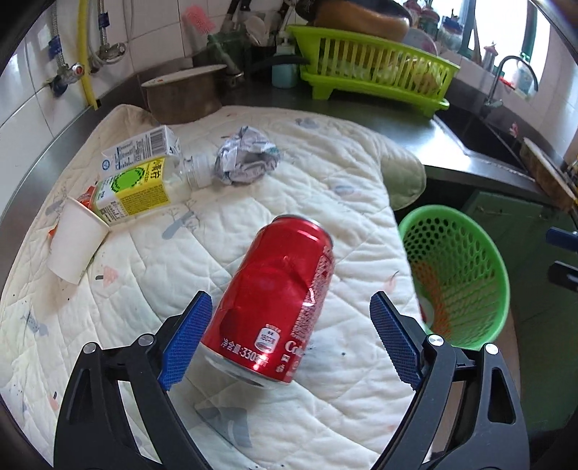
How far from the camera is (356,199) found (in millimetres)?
246

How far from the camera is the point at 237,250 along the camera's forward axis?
206mm

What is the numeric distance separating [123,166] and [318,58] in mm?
408

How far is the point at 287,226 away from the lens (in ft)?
0.489

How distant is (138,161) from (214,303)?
19.9 centimetres

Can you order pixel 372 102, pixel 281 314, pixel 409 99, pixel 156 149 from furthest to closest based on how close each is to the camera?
pixel 372 102 > pixel 409 99 > pixel 156 149 > pixel 281 314

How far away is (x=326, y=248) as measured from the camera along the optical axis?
0.489 feet

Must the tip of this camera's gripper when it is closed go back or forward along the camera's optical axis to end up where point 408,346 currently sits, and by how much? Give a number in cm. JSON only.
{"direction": "back", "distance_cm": 6.1}

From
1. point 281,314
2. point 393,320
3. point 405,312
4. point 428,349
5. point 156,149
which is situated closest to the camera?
point 428,349

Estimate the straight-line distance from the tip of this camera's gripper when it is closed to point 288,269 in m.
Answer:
0.014

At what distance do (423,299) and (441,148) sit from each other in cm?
36.8

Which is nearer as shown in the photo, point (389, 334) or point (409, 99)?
point (389, 334)

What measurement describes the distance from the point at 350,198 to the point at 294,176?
0.073 m

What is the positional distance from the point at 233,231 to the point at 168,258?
0.073 meters

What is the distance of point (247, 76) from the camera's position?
510 mm

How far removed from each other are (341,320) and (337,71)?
0.475m

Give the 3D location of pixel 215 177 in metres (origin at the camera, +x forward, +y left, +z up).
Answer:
(0.245, 0.089, 0.066)

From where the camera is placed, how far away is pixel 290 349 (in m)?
0.112

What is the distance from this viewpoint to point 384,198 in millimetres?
254

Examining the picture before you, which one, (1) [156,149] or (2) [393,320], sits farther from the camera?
(1) [156,149]

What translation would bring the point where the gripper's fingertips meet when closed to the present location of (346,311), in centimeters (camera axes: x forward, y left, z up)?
(4.5, -4.7, -3.0)

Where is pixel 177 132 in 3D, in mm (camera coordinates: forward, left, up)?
(336, 205, 183)

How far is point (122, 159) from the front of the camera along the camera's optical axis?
21.4 cm

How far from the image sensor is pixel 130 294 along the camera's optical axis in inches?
6.79

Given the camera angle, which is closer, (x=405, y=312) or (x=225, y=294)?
(x=225, y=294)

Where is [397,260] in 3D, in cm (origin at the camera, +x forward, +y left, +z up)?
(20.5, -10.7, -2.6)

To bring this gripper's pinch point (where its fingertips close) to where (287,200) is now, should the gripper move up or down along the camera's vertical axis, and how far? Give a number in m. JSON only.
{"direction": "up", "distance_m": 0.071}
